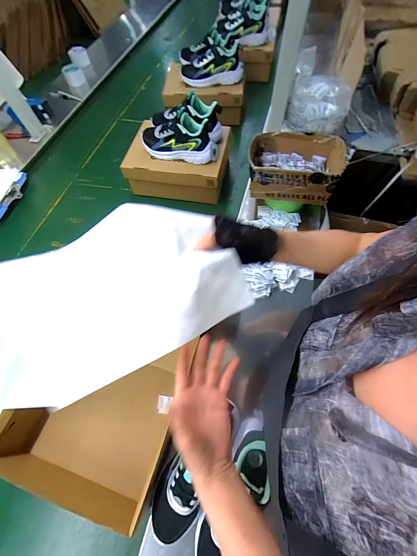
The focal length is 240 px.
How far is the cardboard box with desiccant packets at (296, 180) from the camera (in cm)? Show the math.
Opposite edges: (248, 163), (347, 163)
Physical size across the view ≈ 27.8 cm
Apparent size = 347 − 248 = 99 px
Distance from the camera = focal length × physical size ÷ apparent size = 240 × 27.8 ÷ 99 = 67.4 cm
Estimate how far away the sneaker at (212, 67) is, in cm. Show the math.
Opposite edges: (181, 66), (243, 66)
Physical size across the view ≈ 23.5 cm
Apparent size = 243 − 181 = 62 px
Distance from the camera = focal length × physical size ÷ apparent size = 240 × 23.5 ÷ 62 = 91.0 cm
